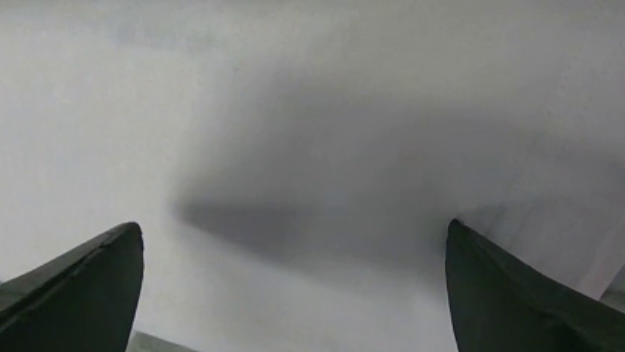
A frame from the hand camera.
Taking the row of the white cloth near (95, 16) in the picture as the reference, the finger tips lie below it.
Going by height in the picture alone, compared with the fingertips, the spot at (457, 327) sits lower.
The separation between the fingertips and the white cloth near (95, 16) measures 7.1 cm.
